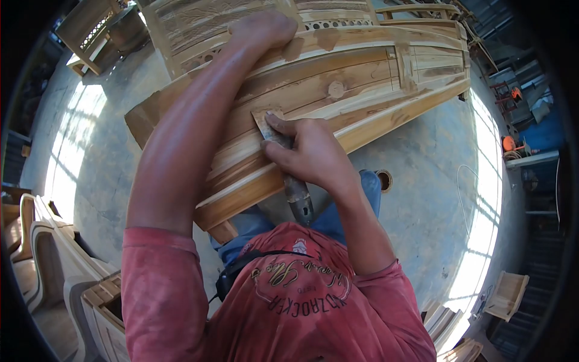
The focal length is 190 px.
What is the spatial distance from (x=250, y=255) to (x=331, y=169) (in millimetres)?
352

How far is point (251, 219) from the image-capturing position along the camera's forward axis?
1.748 ft

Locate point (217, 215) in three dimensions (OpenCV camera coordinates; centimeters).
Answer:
(-12.9, 4.7, 32.2)

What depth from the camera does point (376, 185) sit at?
56.1 centimetres

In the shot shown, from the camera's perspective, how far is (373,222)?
25.3cm

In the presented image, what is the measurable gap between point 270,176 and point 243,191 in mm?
54

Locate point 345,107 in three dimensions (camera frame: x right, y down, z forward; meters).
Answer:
(0.111, -0.156, 0.319)

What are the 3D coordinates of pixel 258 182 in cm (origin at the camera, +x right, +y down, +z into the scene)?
(-5.0, -1.3, 32.1)

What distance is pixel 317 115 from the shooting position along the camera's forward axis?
1.000 ft

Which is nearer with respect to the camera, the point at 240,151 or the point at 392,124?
the point at 240,151

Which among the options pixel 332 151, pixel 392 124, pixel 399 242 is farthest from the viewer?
pixel 399 242

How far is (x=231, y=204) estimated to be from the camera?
32.1 cm

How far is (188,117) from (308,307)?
0.28m

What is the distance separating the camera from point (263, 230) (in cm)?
54.0

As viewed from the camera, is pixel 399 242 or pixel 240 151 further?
pixel 399 242

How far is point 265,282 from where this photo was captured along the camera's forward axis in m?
0.29

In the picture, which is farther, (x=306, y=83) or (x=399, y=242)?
(x=399, y=242)

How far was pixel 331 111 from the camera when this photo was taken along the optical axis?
311mm

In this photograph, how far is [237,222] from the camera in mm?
511

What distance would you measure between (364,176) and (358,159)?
1.028ft

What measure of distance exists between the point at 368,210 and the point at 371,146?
75.6cm

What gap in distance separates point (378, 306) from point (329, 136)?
0.865ft

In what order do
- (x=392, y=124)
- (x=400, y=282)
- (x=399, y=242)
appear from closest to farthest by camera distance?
(x=400, y=282) < (x=392, y=124) < (x=399, y=242)
